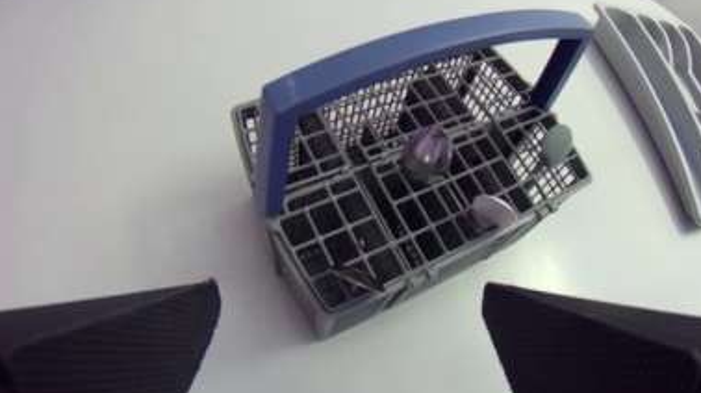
What is the depth value of the point at (21, 49) (centimeters)? Return JSON.
Answer:
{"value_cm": 42.5}
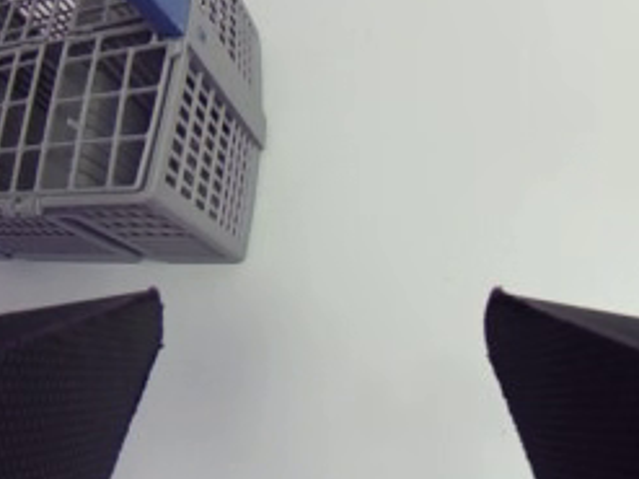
What is the depth value of the basket at (84, 107) (centimeters)? Return JSON.
Answer:
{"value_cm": 21.0}
